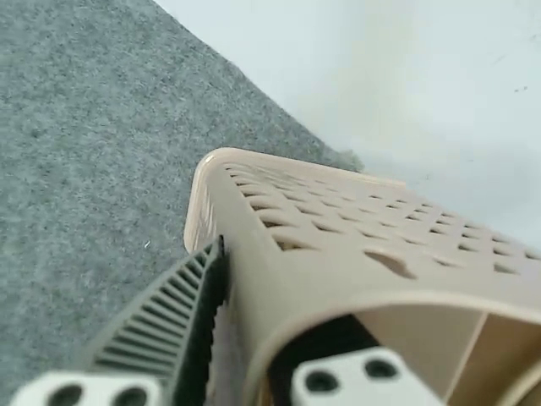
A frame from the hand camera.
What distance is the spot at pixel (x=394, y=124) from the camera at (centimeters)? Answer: 24.0 cm or so.
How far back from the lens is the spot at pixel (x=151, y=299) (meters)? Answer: It's about 0.098 m away.
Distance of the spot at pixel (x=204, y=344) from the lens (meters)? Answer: Its depth is about 0.093 m.
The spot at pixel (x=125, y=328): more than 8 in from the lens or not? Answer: no
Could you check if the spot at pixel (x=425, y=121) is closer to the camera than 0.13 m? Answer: no
